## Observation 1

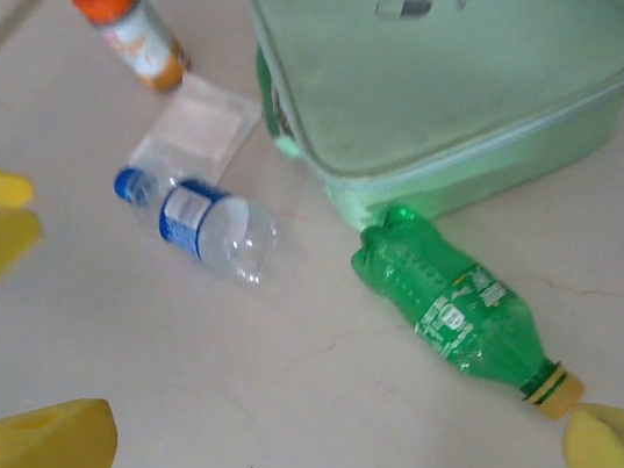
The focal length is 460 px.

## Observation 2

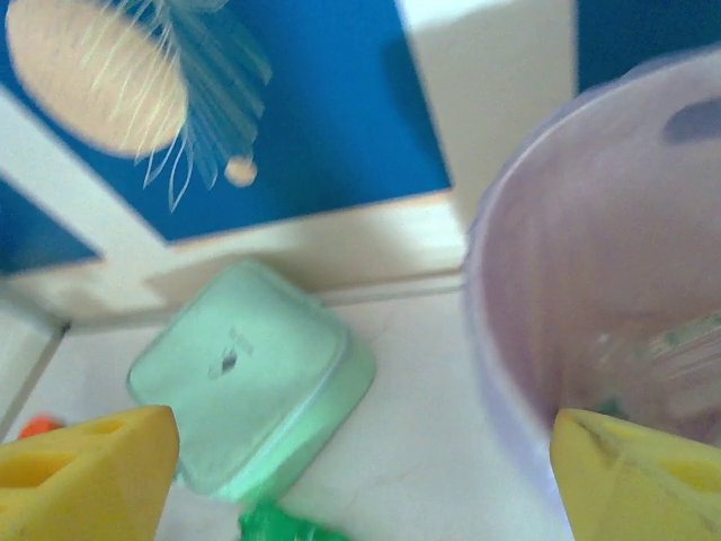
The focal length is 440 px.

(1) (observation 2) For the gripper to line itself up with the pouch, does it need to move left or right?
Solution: Left
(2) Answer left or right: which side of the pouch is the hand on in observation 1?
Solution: Left
